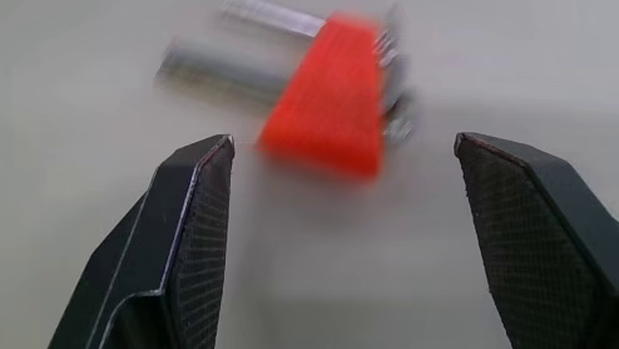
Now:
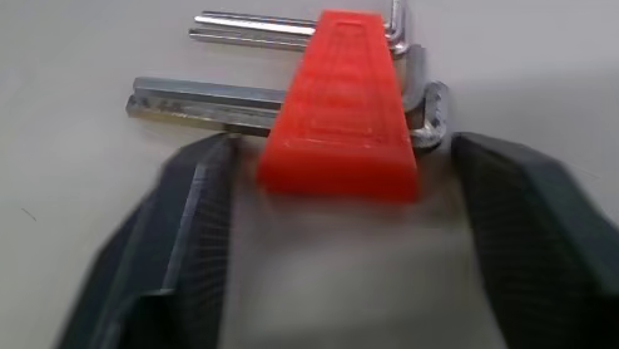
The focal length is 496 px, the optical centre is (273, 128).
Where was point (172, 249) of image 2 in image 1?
on the gripper
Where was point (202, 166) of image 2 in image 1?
on the gripper
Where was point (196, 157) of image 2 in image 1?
on the gripper
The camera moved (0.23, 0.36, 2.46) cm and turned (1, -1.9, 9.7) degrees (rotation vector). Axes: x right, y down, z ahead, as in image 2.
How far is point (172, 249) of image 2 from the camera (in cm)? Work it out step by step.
In image 1: it moves with the camera, so can't triangulate
Estimated depth ≈ 6.4 cm
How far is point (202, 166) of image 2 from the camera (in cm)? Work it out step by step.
In image 1: it moves with the camera, so can't triangulate
Estimated depth ≈ 8.3 cm
